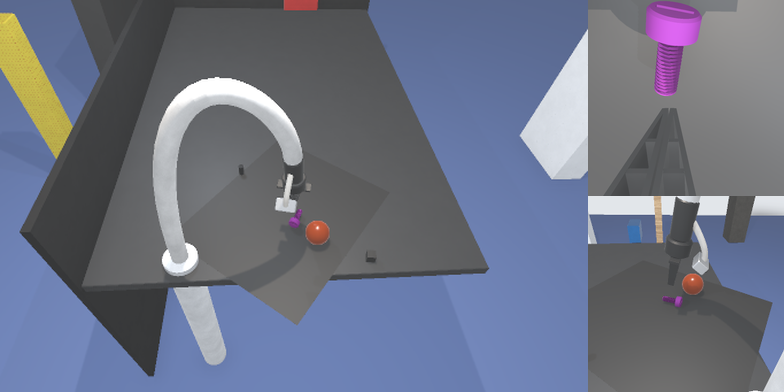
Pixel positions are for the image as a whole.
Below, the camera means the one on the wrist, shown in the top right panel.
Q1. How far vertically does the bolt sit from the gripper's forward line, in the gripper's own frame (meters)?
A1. 0.030m up

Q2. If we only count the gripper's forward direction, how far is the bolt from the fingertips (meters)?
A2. 0.039m

